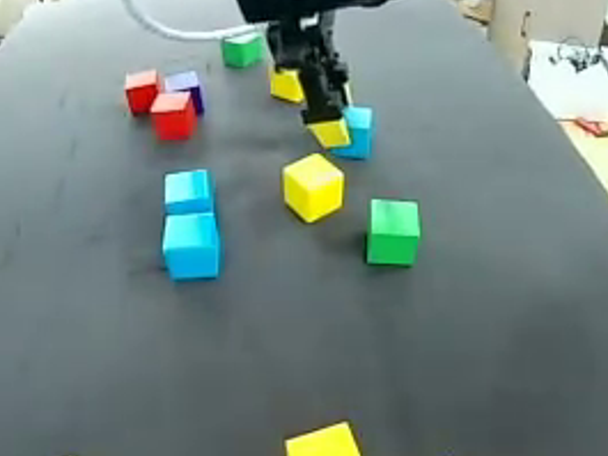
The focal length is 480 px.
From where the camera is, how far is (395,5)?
2.041 feet

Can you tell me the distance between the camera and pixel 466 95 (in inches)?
18.07

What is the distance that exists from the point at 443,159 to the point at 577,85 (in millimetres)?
1743

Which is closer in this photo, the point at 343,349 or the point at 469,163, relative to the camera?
the point at 343,349

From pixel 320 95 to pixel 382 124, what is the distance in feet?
0.369

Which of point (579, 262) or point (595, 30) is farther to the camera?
point (595, 30)

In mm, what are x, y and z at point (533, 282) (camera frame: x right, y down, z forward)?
(156, 33, 300)

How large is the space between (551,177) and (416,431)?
0.259m

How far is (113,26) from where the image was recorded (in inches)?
24.09

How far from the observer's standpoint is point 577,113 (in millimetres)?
1786

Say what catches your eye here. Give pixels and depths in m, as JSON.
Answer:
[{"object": "purple cube", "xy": [182, 85], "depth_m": 0.414}]

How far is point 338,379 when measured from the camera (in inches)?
10.02

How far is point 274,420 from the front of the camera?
237 millimetres

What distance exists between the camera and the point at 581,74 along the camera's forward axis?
167.2cm

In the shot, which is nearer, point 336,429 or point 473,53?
point 336,429

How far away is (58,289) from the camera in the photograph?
0.297 m

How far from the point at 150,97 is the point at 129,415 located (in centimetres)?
30.3

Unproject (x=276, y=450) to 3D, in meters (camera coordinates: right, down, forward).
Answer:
(-0.013, 0.112, 0.227)
